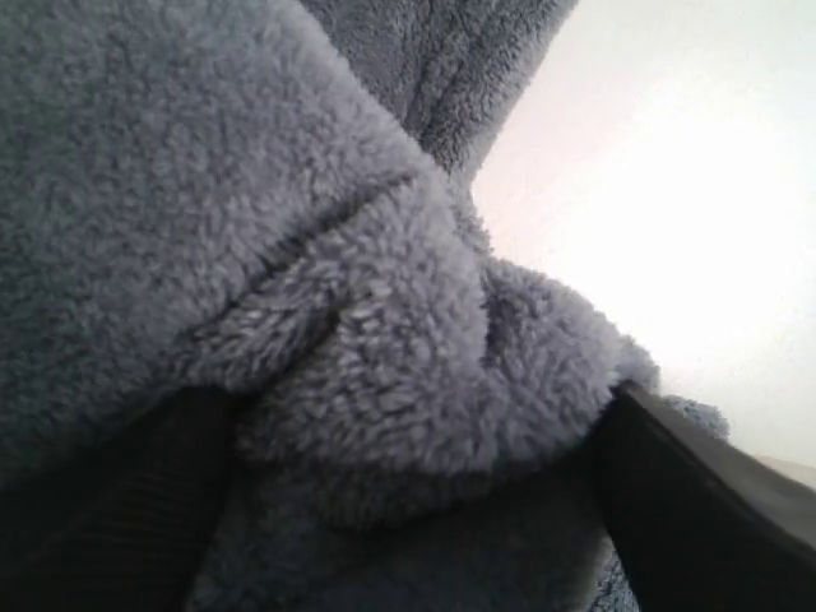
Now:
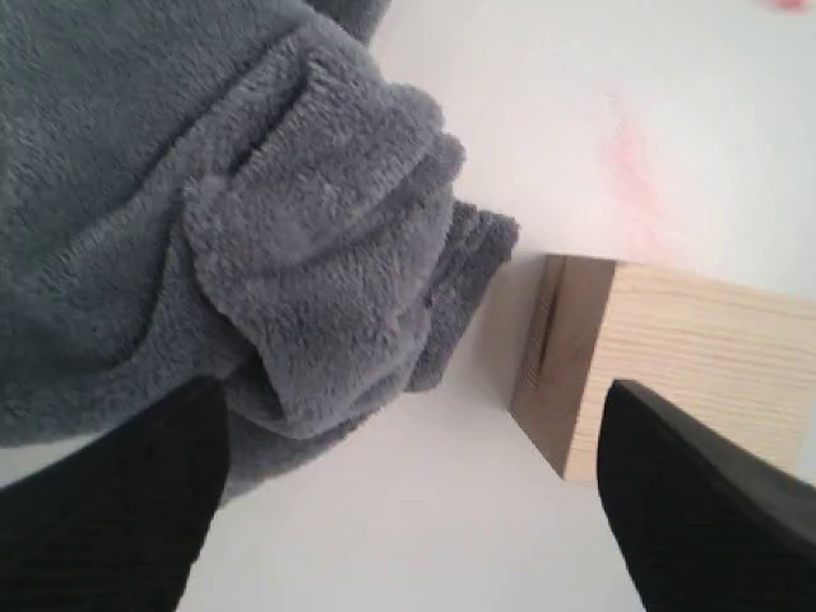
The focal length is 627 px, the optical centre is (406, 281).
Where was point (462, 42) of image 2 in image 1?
[640, 121]
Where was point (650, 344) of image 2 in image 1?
out of view
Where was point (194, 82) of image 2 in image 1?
[216, 254]
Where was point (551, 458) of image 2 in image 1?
out of view
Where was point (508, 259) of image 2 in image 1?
hidden
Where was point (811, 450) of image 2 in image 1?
out of view
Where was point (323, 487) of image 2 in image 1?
out of view
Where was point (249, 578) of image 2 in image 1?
out of view
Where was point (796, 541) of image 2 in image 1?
on the gripper
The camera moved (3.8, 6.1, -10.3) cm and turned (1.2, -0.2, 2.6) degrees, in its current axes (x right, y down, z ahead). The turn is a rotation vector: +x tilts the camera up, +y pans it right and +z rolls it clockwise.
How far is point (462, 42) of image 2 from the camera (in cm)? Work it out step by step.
Same point in image 1: (640, 121)
Lens distortion: small
Without the rotation = (640, 121) rotated by (-1.2, 0.2, -2.6) degrees = (634, 124)
Disparity in x = 634 - 462 = 172 px
Pixels from centre = 634 - 406 = 228 px
Depth = (focal length × move right - pixels from centre × move ahead) / disparity = (627 × 3.8 - 228 × (-10.3)) / 172 = (2382.6 - (-2348.4)) / 172 = 4731 / 172 = 27.5 cm
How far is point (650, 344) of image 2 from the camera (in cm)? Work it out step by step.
Same point in image 1: out of view, so can't triangulate
Estimated depth ≈ 21.1 cm
